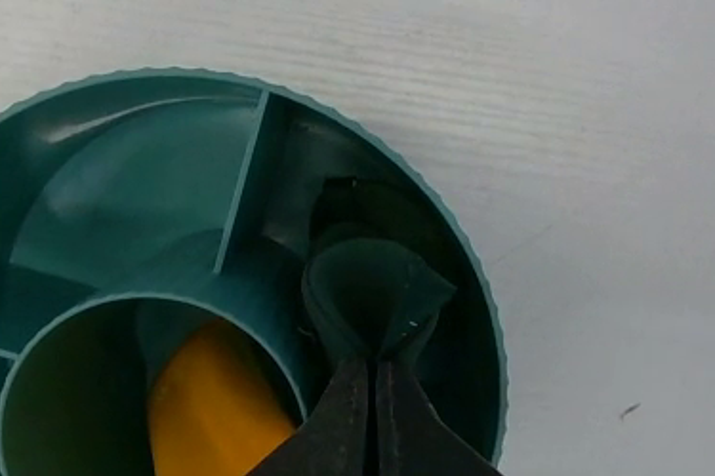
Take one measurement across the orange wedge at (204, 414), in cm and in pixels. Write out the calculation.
True size ≈ 3.2 cm
Edges: (153, 456), (262, 369)
Apparent size = √((262 − 153)² + (456 − 369)²) = 139 px
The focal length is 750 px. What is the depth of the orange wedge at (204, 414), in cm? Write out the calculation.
Depth = focal length × true size / apparent size = 750 × 3.2 / 139 = 17.3 cm
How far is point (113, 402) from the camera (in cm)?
19.1
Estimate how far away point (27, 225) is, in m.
0.228
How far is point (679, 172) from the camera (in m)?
0.259
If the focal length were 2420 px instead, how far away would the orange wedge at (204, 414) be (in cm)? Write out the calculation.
Depth = focal length × true size / apparent size = 2420 × 3.2 / 139 = 55.7 cm
